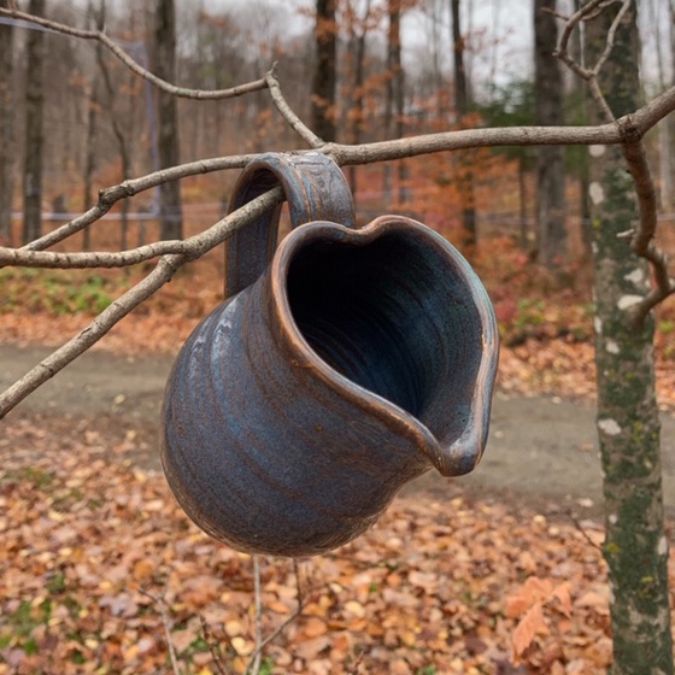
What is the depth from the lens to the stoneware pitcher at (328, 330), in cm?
45.2
